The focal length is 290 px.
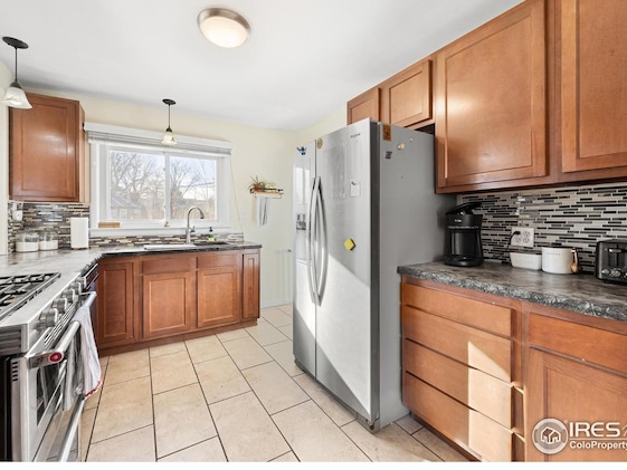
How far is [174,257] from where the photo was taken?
2.74 meters

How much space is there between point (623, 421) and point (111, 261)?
125 inches

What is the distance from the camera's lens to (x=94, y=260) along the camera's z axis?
2.08 m

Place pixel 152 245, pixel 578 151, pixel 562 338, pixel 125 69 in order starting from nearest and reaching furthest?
pixel 562 338 < pixel 578 151 < pixel 125 69 < pixel 152 245

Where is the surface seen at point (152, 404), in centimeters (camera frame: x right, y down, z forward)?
(-103, 109, 185)

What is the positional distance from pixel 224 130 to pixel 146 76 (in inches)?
45.9

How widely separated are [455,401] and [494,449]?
224 millimetres

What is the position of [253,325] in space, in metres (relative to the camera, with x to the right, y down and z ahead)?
(-0.67, 1.01, 3.23)

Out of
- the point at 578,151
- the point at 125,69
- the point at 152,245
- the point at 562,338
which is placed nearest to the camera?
the point at 562,338

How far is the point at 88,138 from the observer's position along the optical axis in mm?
2847

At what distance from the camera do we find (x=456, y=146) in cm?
175

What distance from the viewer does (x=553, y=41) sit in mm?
1359

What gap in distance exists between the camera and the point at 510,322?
1.23 metres

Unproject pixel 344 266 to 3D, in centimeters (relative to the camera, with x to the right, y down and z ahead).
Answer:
(19, 19, 177)

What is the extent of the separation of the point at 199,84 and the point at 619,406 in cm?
325

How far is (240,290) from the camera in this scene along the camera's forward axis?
10.3 feet

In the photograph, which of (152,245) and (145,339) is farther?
(152,245)

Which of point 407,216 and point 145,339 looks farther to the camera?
point 145,339

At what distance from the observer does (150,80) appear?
8.37 ft

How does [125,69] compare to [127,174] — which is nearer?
[125,69]

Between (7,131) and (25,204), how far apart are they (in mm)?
657

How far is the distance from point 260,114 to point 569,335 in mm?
3302

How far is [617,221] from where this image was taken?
1455mm
